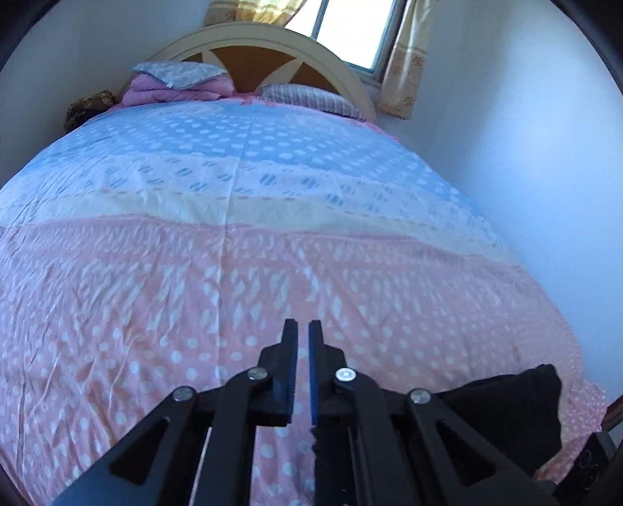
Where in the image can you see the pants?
[509,399]

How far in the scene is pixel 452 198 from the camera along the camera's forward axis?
24.29 inches

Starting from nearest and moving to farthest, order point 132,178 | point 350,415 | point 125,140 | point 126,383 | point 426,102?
point 350,415
point 126,383
point 132,178
point 125,140
point 426,102

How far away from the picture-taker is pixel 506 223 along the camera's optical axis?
1.18 meters

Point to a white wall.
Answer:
(528, 174)

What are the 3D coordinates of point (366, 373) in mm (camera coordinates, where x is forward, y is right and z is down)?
(175, 45, 97)

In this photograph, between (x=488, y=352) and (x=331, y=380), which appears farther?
(x=488, y=352)

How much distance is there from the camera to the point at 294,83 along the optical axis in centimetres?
126.9

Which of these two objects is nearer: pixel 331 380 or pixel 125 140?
pixel 331 380

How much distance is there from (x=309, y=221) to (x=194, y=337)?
8.29 inches

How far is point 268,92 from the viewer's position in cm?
108.9

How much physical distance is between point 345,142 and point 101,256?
0.73 m

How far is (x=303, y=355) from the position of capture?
0.18 m

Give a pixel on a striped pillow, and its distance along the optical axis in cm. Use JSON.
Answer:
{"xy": [307, 99], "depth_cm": 113.7}

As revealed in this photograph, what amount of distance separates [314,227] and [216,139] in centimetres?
37.7

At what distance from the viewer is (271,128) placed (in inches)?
25.77

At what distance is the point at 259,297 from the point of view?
0.21m

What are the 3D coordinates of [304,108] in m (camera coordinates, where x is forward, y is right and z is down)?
(1.092, -0.032, -0.751)

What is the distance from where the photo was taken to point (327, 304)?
222 millimetres

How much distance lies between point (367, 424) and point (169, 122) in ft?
2.63

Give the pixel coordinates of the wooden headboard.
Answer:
[272,55]
